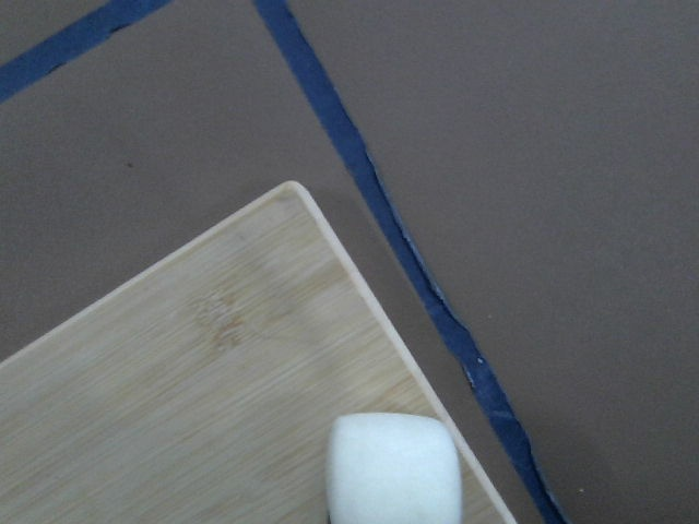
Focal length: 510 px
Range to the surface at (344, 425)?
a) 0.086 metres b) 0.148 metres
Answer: b) 0.148 metres
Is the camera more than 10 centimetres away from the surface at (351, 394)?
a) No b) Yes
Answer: b) Yes
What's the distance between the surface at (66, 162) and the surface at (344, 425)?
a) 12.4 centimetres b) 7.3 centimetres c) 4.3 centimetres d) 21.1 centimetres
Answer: a) 12.4 centimetres
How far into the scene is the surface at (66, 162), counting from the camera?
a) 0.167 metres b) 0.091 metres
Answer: a) 0.167 metres
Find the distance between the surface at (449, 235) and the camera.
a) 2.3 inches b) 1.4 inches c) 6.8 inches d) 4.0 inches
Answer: c) 6.8 inches
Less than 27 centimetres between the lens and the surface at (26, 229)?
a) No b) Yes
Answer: b) Yes
